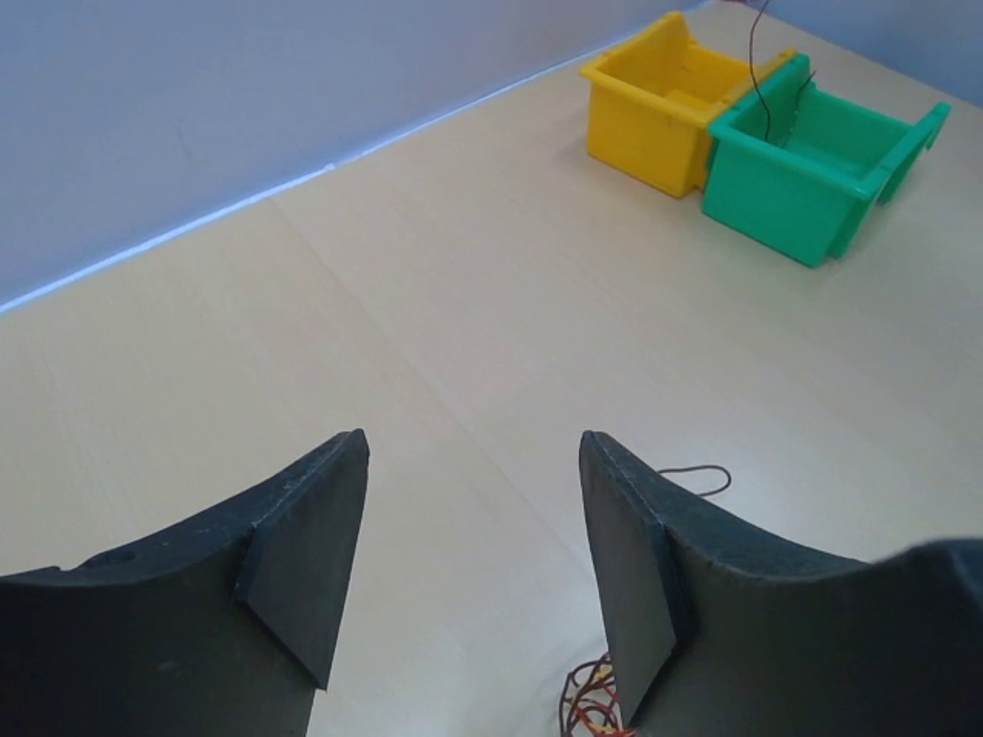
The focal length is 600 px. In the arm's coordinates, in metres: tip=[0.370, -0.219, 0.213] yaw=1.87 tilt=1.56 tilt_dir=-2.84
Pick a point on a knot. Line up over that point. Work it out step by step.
Knot: at (592, 699)
Where the gripper would land: (500, 649)
Gap right in the image: about 0.044 m
Gap up in the image: about -0.023 m
Image right, in the arm's axes = (cos(yaw), sin(yaw)) = (cos(1.87), sin(1.87)) = (-0.295, 0.956)
Image up, in the arm's axes = (-sin(yaw), cos(yaw)) = (-0.956, -0.295)
Move = gap right * image right + gap up * image up = 0.044 * (-0.295, 0.956) + (-0.023) * (-0.956, -0.295) = (0.009, 0.049) m
Goal = tip + move = (0.370, -0.219) + (0.009, 0.049) = (0.379, -0.170) m
Distance to move = sqrt(0.009^2 + 0.049^2) = 0.050 m
Already lined up (within 0.02 m)? 0.050 >= 0.02, so no
